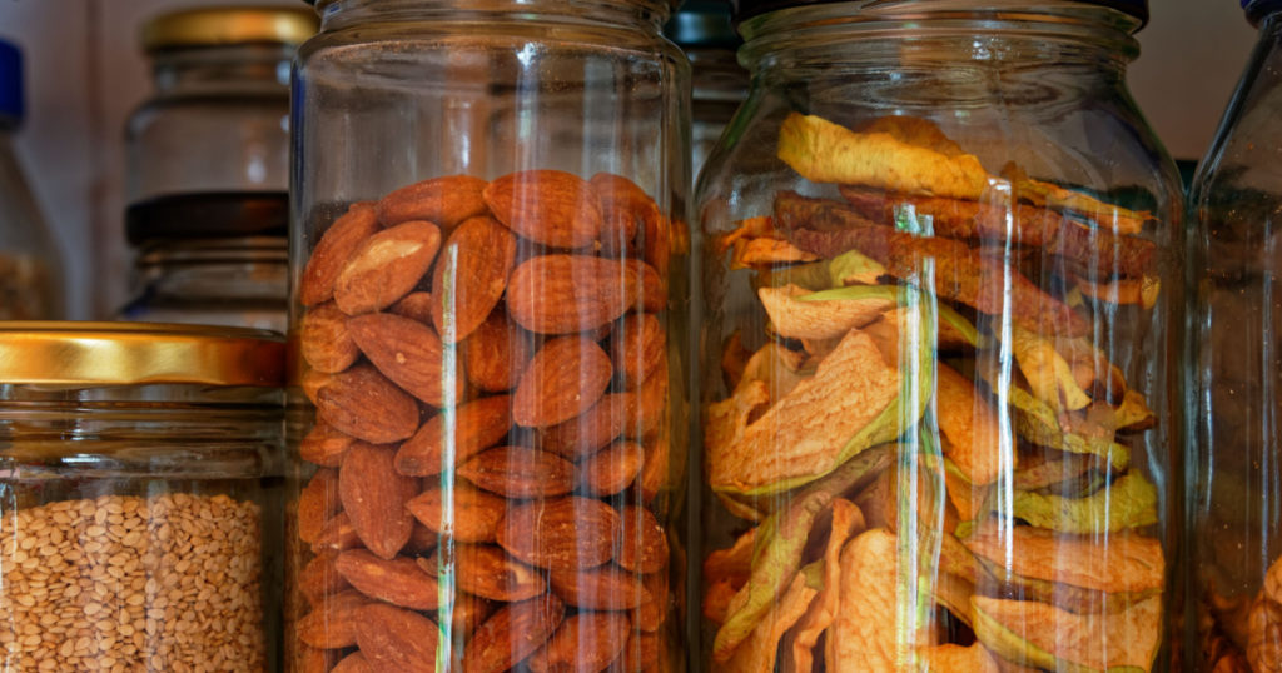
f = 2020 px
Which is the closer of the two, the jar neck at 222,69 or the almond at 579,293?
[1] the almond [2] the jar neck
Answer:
1
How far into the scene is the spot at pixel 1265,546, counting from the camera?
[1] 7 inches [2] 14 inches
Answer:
2
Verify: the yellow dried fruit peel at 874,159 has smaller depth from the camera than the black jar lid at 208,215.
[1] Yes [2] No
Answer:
1
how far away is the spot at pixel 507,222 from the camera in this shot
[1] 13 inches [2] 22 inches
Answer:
1
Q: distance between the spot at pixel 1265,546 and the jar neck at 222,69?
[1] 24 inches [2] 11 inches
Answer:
2
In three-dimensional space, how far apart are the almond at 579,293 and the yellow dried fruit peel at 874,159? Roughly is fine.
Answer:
2 inches.
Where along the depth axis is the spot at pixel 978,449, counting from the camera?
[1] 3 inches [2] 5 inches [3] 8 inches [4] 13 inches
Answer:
4
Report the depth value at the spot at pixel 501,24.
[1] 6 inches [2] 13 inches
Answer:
2
